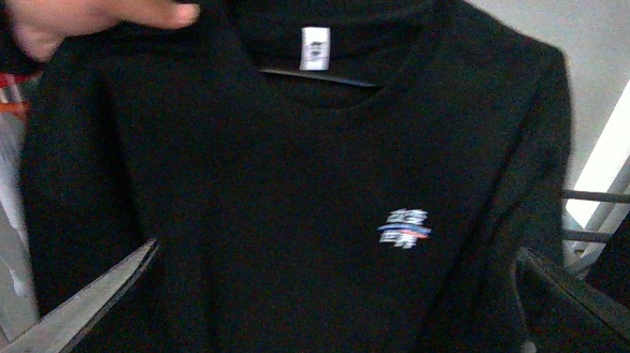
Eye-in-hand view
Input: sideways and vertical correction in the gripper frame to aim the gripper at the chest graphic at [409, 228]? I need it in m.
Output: 0.081 m to the right, 0.140 m down
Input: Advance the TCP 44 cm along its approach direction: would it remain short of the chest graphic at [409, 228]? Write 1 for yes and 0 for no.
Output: 0
